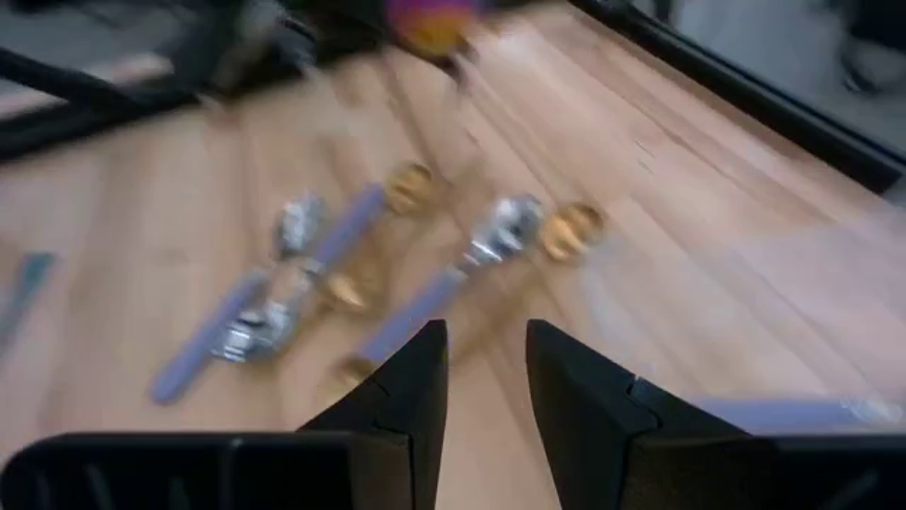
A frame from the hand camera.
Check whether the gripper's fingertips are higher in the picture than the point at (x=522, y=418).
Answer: Yes.
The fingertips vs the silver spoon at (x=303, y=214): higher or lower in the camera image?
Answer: The fingertips are lower in the camera image.
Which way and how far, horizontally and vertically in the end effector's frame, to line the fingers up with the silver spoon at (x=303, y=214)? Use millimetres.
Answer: You'd move 115 mm to the left and 30 mm down.
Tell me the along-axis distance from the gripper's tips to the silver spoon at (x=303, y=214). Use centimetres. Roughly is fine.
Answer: 22 cm ahead.
